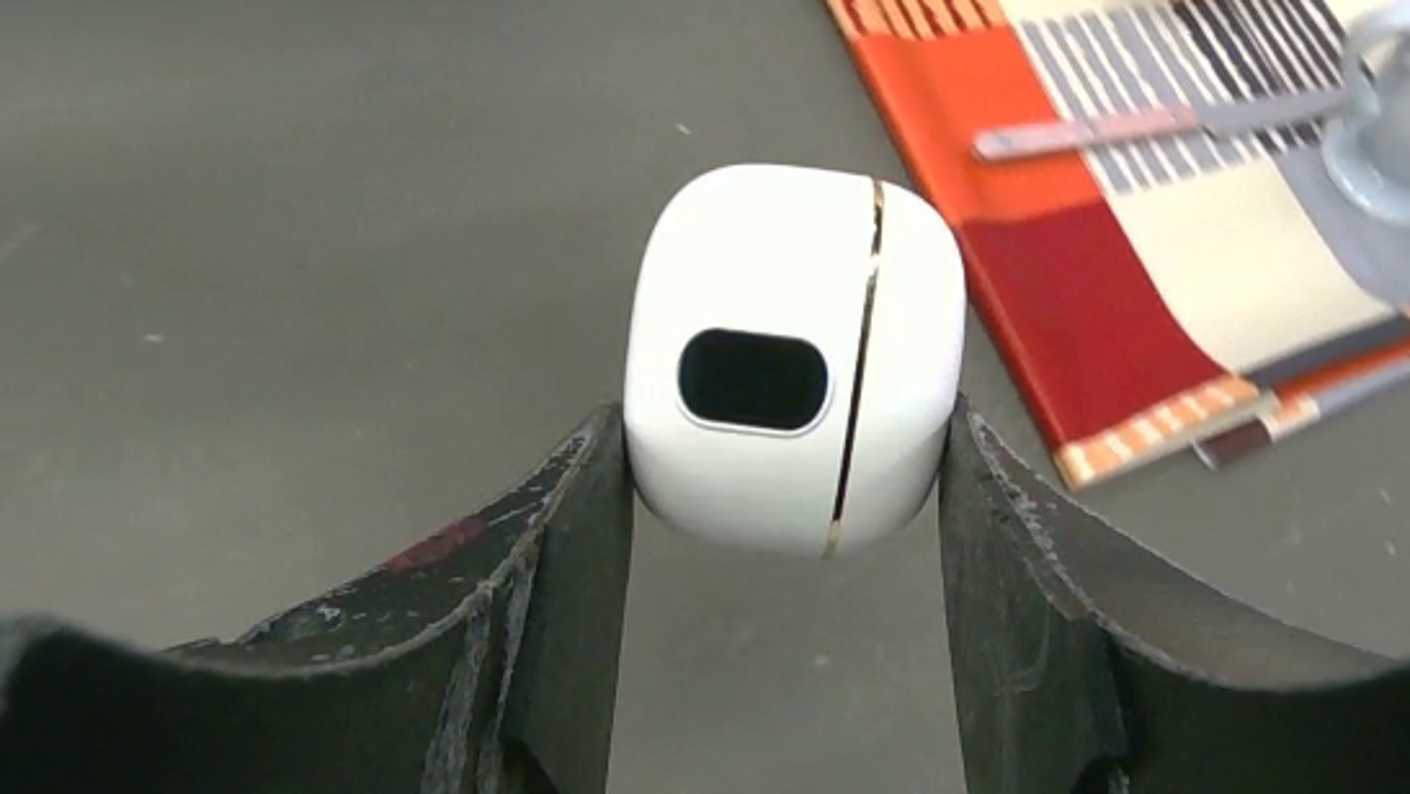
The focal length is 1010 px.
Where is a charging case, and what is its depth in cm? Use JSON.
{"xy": [792, 346], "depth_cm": 12.7}
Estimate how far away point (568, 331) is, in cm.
33.1
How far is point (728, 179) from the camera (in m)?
0.135
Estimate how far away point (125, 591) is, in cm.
26.4
